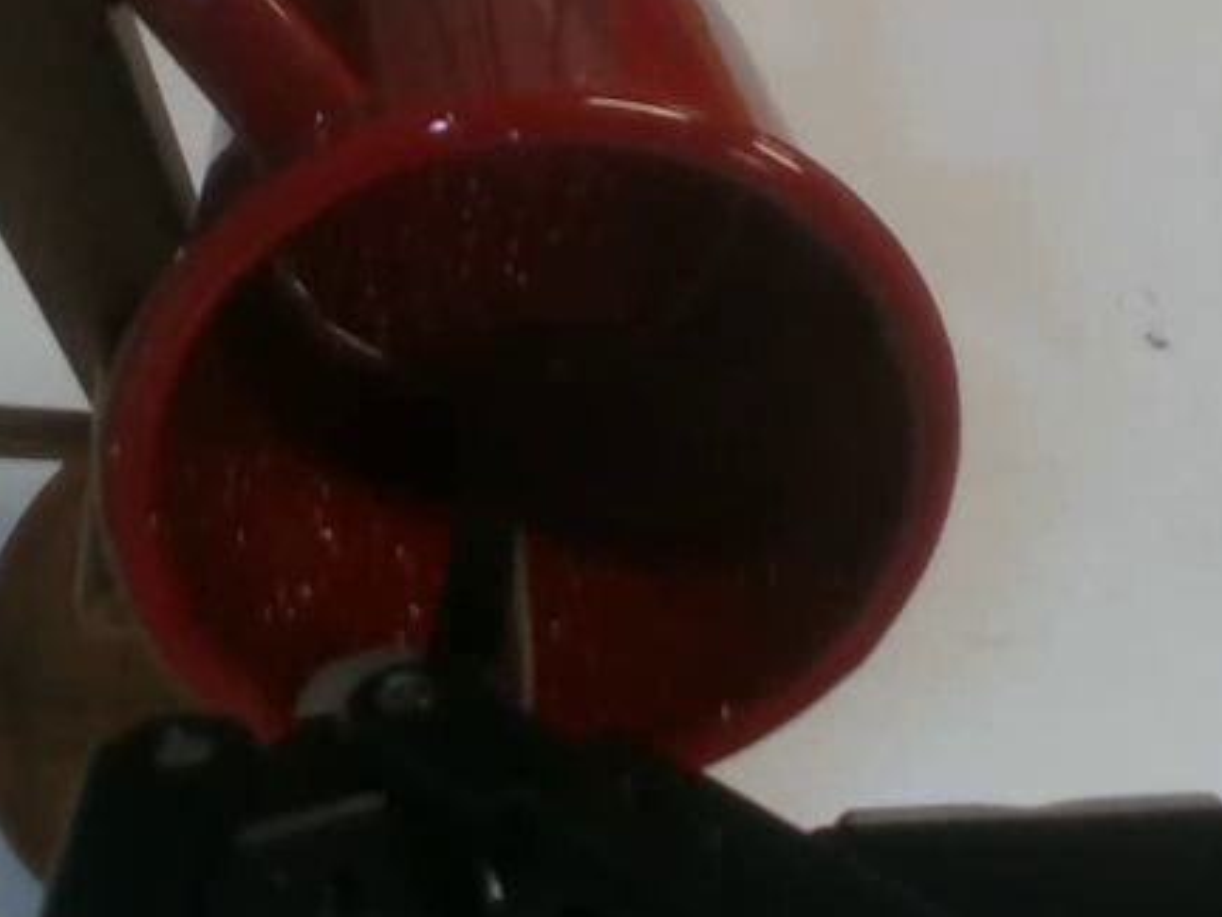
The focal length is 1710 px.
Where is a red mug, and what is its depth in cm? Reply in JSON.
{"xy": [533, 275], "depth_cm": 26.3}
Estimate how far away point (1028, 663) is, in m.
0.44
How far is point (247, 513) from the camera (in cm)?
22.2
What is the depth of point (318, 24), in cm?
19.4
